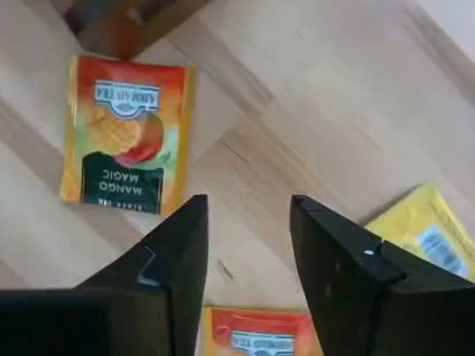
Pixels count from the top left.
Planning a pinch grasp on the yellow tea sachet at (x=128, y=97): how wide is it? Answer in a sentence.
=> From the image, the width of the yellow tea sachet at (x=128, y=97) is estimated at 63 mm.
